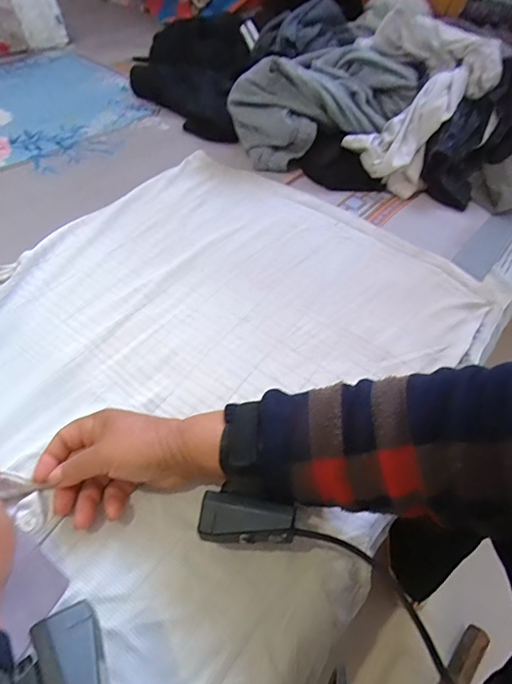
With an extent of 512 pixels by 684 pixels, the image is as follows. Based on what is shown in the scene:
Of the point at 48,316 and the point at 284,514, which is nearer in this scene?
the point at 284,514

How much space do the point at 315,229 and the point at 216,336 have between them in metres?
0.248

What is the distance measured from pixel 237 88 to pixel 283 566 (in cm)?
70.0

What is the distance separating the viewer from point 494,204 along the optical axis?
705mm

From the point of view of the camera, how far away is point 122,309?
47.5 centimetres

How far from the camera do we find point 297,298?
1.673ft

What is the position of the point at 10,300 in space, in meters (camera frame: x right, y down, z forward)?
(-0.275, -0.046, 0.467)

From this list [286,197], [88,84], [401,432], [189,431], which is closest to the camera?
[401,432]

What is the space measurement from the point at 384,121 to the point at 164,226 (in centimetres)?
42.0

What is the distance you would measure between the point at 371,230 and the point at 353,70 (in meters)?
0.311

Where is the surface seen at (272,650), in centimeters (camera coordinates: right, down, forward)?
(1.3, 23.3, 31.4)

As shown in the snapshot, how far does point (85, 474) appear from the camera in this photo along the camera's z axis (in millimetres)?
321

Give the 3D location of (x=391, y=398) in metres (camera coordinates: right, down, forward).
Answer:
(0.092, 0.038, 0.282)

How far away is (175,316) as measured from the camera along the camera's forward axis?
47.6 centimetres

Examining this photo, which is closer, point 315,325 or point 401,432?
point 401,432

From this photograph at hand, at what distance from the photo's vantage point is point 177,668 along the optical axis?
11.36 inches

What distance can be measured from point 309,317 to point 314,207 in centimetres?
23.0

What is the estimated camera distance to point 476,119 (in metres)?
0.665

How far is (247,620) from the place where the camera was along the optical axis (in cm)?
31.4

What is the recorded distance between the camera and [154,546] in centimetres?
32.9

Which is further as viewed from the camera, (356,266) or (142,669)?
(356,266)

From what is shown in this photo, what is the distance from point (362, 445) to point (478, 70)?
73.3cm

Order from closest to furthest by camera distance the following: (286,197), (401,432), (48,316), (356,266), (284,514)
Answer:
(401,432) → (284,514) → (48,316) → (356,266) → (286,197)
